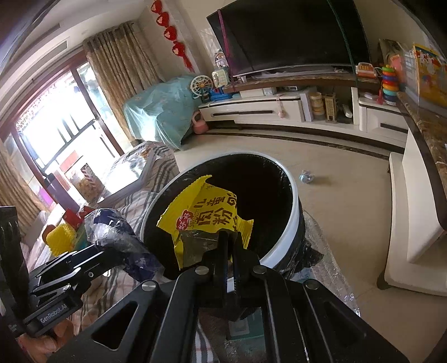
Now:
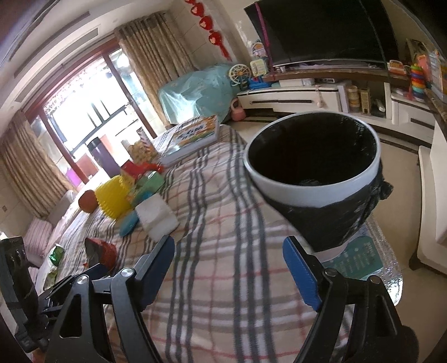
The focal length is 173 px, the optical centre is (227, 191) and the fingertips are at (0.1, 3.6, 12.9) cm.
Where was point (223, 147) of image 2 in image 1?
[142, 197]
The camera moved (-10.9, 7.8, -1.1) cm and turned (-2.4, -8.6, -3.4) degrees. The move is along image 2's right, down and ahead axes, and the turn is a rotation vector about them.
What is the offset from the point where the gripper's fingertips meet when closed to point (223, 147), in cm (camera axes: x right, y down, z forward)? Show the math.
In image 1: (142, 197)
Lens distortion: too large to triangulate
Depth by eye: about 33.5 cm
Right of the camera: about -0.8 cm
Down from the camera: about -8.8 cm
From the fingertips = (right, down, depth) - fingertips = (-0.8, -8.8, 33.5) - (0.1, 3.6, 12.9) = (-0.9, -12.4, 20.6) cm
Is that point where the fingertips would close? no
